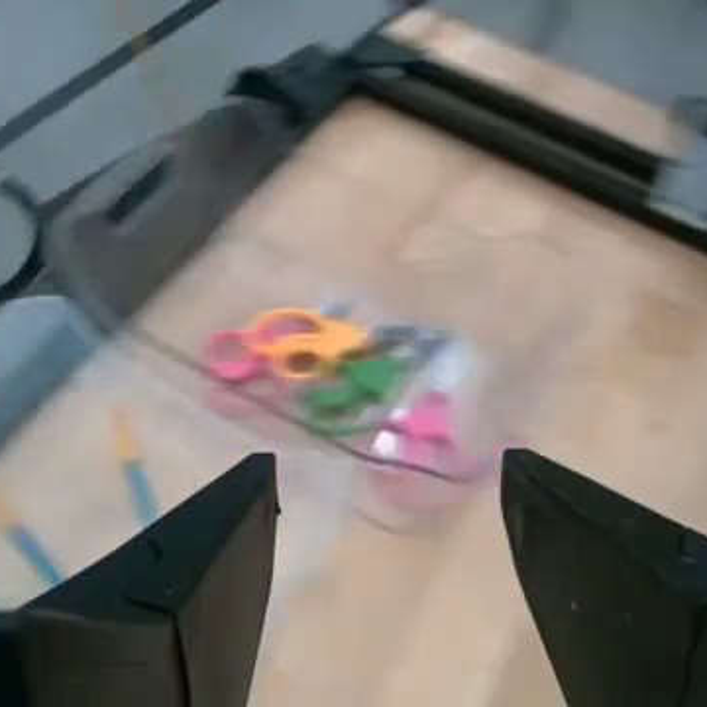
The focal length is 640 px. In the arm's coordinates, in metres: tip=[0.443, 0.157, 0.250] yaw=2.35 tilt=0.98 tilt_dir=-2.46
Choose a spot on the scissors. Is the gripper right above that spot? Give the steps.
Scissors: at (340, 374)
Spot straight below the gripper: (281, 694)
Offset right in the picture ≈ 0.029 m
Offset up in the picture ≈ 0.178 m
Picture right, in the arm's axes = (cos(yaw), sin(yaw)) = (cos(2.35), sin(2.35)) = (-0.703, 0.711)
Picture up, in the arm's axes = (-sin(yaw), cos(yaw)) = (-0.711, -0.703)
Move = offset right × picture right + offset up × picture up = 0.029 × (-0.703, 0.711) + 0.178 × (-0.711, -0.703) = (-0.147, -0.105) m
New position = tip + move = (0.443, 0.157) + (-0.147, -0.105) = (0.296, 0.052) m
Distance to move = √((-0.147)² + (-0.105)²) = 0.181 m
Lined up (within 0.02 m)? 0.181 ≥ 0.02, so no
